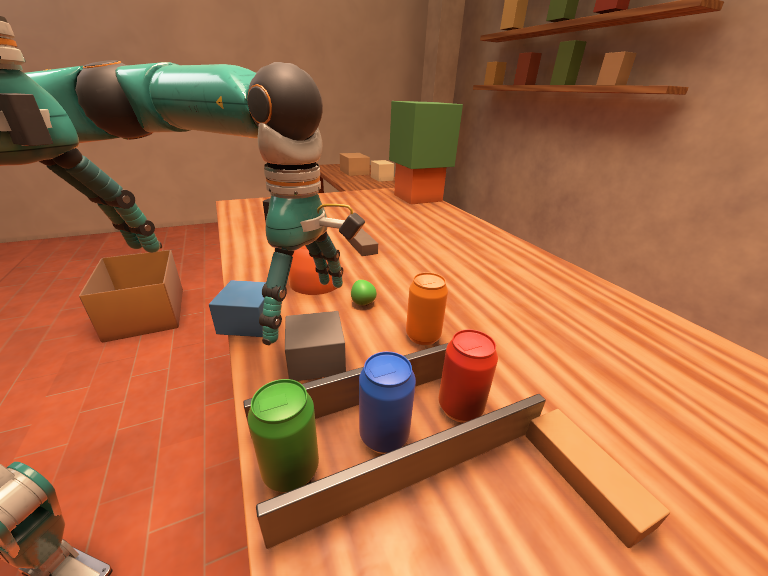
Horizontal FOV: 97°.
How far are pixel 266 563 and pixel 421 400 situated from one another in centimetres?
23.9

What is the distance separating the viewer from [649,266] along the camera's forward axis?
7.095 feet

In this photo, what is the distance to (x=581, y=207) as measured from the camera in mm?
2509

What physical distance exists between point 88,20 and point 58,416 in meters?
2.680

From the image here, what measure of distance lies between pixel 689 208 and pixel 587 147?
770 mm

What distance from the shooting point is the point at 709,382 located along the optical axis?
0.507 metres

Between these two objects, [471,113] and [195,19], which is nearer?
[195,19]

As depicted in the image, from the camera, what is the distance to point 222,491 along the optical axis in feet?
3.681

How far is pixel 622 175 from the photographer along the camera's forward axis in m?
2.213

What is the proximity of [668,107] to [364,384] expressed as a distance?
2.528 meters

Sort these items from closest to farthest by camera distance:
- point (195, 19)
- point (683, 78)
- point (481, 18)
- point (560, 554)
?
point (560, 554) → point (683, 78) → point (195, 19) → point (481, 18)

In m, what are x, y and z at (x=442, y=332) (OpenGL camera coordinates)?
(0.101, -0.077, -0.590)

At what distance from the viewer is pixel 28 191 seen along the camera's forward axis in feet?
8.694

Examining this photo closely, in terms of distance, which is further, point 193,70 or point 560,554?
point 193,70

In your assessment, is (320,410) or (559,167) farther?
(559,167)

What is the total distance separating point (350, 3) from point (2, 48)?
3550 millimetres

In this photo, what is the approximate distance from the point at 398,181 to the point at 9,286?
2611 millimetres

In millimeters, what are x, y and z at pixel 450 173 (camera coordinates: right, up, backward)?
(755, 1300, -3877)

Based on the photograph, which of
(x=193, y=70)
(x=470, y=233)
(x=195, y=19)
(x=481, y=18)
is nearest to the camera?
(x=193, y=70)

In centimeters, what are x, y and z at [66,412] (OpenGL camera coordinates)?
(-127.0, -49.8, -136.6)

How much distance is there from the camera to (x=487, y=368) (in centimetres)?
37.9

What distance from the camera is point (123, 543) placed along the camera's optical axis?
98.6 cm

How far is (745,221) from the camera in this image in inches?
67.79
